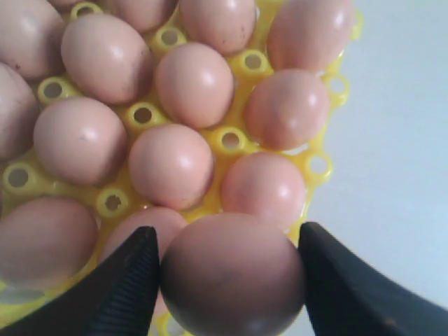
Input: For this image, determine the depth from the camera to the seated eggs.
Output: 6.2 inches
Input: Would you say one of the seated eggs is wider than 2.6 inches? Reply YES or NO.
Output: NO
